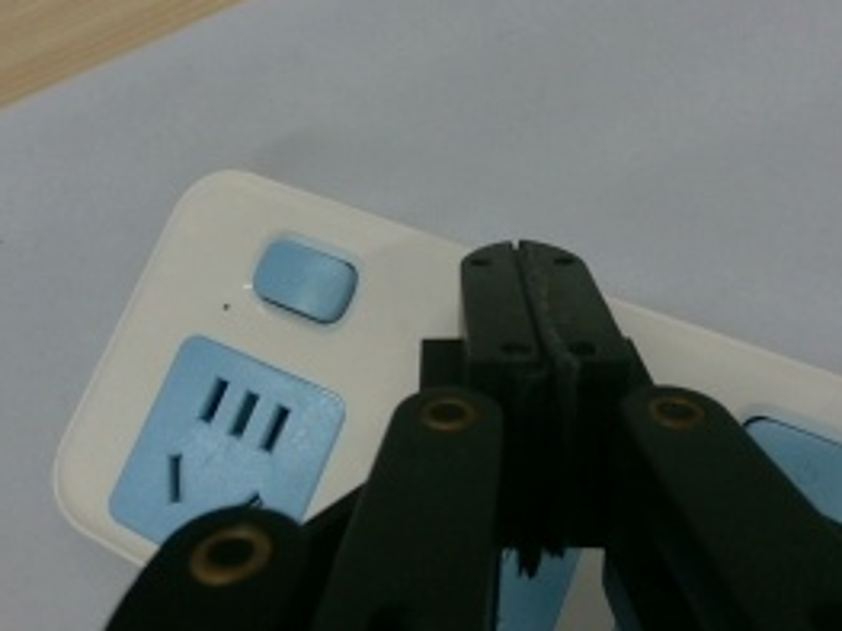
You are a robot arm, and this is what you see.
[request] To set a cup at the far right of the pair in the image, next to which object should it go, the white power strip or the blue switch?
[reply] the blue switch
[request] If the white power strip is the target, which direction of camera turn would worsen the aim, right or left?
[reply] right
